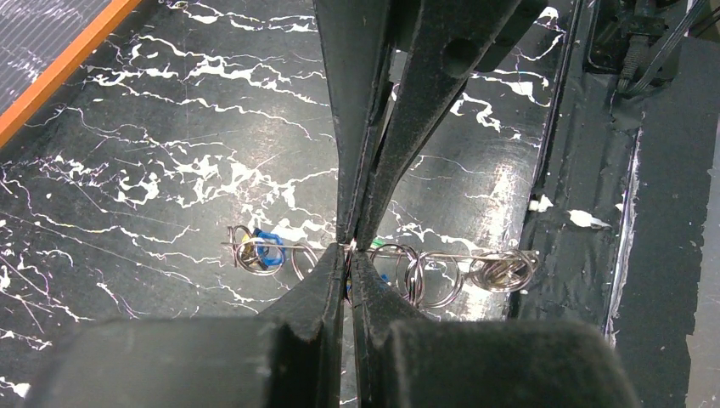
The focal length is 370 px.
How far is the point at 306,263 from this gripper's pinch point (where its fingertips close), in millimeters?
157

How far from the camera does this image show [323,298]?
8.9 centimetres

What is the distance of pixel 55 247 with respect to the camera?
12.82 inches

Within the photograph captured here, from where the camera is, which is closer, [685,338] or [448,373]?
[448,373]

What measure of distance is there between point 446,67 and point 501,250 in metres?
0.23

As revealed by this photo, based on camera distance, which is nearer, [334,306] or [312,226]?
[334,306]

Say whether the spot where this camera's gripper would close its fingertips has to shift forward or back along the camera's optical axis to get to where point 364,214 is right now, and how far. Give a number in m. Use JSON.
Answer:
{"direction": "back", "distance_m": 0.023}

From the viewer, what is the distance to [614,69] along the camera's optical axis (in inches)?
12.11

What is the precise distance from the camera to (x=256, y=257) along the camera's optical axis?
11.90 inches

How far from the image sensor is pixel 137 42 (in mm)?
370

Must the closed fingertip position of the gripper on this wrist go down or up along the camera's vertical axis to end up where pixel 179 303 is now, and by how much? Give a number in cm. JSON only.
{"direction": "down", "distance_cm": 6.1}

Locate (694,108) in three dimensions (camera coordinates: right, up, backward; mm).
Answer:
(278, 81, -296)

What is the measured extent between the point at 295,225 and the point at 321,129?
0.09m

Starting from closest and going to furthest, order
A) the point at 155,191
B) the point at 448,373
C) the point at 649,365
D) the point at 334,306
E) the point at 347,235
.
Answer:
1. the point at 448,373
2. the point at 334,306
3. the point at 347,235
4. the point at 649,365
5. the point at 155,191

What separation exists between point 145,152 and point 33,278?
0.15 meters

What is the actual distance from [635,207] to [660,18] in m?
0.17

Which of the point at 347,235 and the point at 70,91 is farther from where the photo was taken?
the point at 70,91

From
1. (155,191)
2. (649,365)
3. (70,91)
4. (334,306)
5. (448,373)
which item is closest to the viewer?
(448,373)

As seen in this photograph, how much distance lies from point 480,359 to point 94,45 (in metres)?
0.45

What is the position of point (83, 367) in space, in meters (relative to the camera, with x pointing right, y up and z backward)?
(-0.023, -0.013, -0.030)

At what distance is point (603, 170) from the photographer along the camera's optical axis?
29.5cm

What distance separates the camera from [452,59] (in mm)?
85

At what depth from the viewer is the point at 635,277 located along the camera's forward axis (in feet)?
0.89

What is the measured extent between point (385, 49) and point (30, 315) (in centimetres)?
38.7

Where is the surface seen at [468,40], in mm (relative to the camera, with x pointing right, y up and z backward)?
(25, 37, -80)

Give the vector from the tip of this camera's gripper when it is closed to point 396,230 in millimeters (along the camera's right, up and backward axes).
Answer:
(37, -1, -149)

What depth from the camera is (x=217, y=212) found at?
31.8 cm
